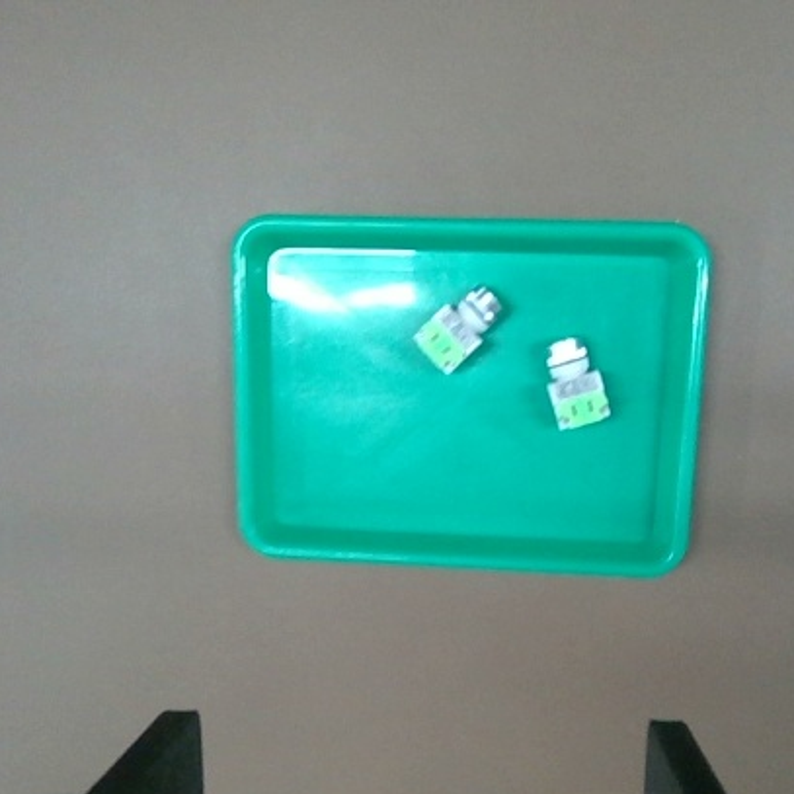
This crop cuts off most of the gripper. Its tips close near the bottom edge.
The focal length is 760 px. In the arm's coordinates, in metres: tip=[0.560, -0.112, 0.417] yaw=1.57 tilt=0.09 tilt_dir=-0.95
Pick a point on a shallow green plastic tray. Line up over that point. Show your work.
Shallow green plastic tray: at (377, 457)
Going straight down, the gripper lands at: (498, 481)
Offset right in the image: about -0.092 m
Offset up in the image: about 0.020 m
Image right, in the arm's axes = (cos(yaw), sin(yaw)) = (cos(1.57), sin(1.57)) = (0.001, 1.000)
Image up, in the arm's axes = (-sin(yaw), cos(yaw)) = (-1.000, 0.001)
Move = offset right * image right + offset up * image up = -0.092 * (0.001, 1.000) + 0.020 * (-1.000, 0.001) = (-0.020, -0.092) m
Goal = tip + move = (0.560, -0.112) + (-0.020, -0.092) = (0.540, -0.204) m
Distance to move = sqrt((-0.020)^2 + (-0.092)^2) = 0.094 m
Lined up before the move (within 0.02 m)? 0.094 >= 0.02, so no
